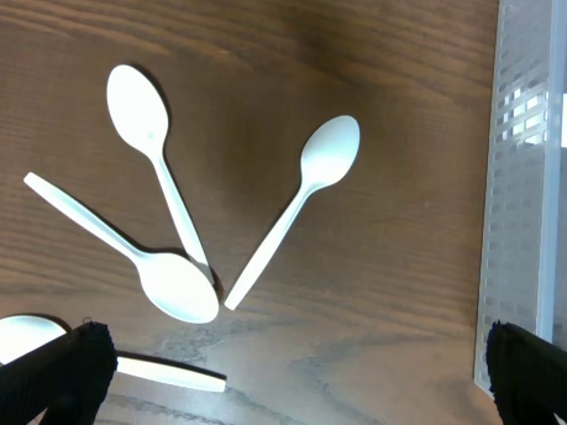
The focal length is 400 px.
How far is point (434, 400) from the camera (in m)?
0.296
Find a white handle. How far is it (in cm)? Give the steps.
Pixel: (61, 200)
Opposite edges: (28, 175), (136, 257)
Apparent size = √((136 − 28)² + (257 − 175)²) = 136 px
Physical size ≈ 9.8 cm
Distance from the camera = focal length × physical size ÷ apparent size = 400 × 9.8 ÷ 136 = 28.8 cm
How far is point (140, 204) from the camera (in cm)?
29.1
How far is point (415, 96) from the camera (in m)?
0.317
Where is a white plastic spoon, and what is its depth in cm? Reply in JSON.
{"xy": [330, 152], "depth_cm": 30.3}
